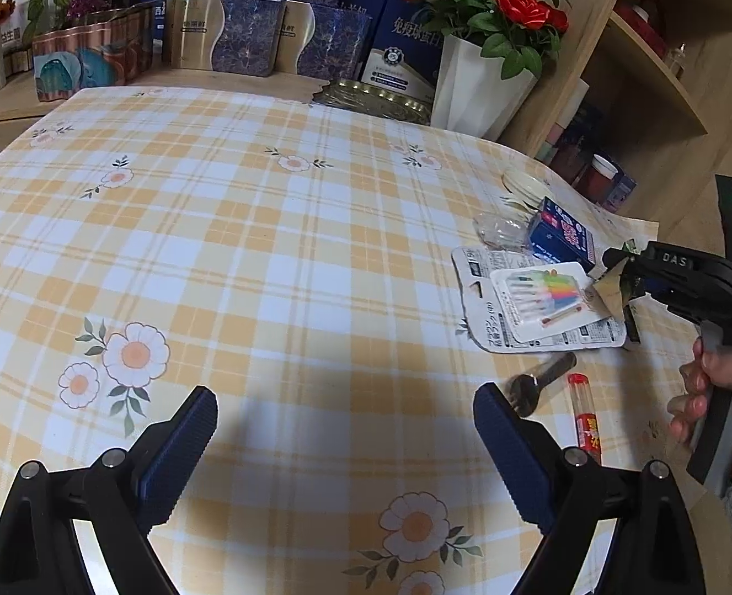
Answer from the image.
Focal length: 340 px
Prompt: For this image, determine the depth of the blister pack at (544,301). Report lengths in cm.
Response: Roughly 25.1 cm.

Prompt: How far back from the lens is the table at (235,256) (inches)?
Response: Roughly 8.4 in.

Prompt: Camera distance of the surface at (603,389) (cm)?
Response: 24.9 cm or so.

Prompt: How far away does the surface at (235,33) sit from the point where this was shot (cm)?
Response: Around 45.2 cm.

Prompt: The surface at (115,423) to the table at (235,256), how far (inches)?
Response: Estimated: 5.1 in.

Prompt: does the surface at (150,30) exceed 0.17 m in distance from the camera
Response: yes

